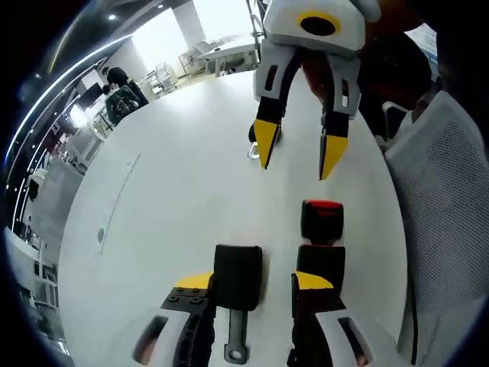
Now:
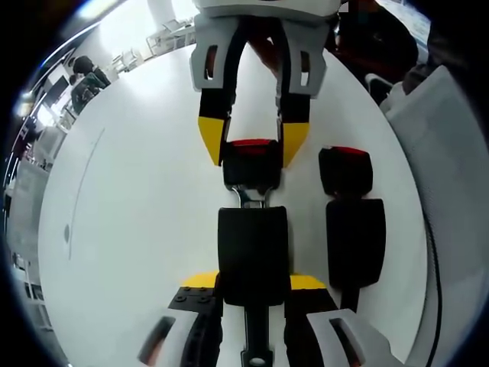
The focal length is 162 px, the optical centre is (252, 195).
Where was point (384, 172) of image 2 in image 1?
[367, 218]
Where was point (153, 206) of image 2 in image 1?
[177, 231]
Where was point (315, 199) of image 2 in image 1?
[294, 241]
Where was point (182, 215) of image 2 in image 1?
[198, 241]
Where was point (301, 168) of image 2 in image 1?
[287, 216]
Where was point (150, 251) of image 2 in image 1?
[172, 262]
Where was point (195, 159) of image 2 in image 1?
[211, 201]
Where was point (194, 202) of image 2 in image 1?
[207, 233]
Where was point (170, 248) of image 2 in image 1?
[186, 263]
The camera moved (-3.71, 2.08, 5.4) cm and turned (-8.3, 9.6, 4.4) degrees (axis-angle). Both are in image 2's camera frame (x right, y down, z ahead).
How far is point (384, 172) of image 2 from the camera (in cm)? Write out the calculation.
Same point in image 1: (367, 218)
Lens distortion: too large to triangulate
Depth by eye ~ 14.7 cm
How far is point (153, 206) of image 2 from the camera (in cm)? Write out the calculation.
Same point in image 1: (177, 231)
Lens distortion: too large to triangulate
Depth by eye ~ 15.1 cm
